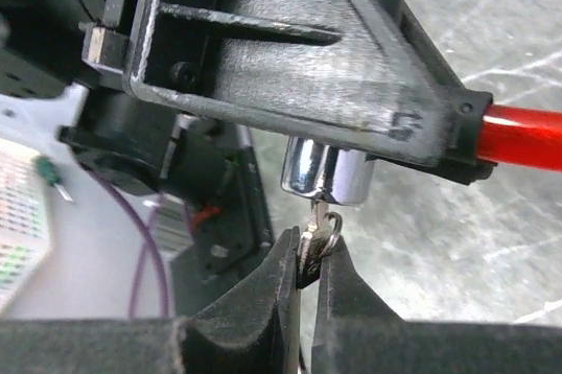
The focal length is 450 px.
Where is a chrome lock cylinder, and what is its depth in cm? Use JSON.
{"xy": [329, 168], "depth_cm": 11.5}
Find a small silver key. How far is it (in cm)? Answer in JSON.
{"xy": [320, 233], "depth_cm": 12.5}
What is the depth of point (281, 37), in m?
0.110
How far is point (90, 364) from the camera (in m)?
0.031
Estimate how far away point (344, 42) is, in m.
0.102
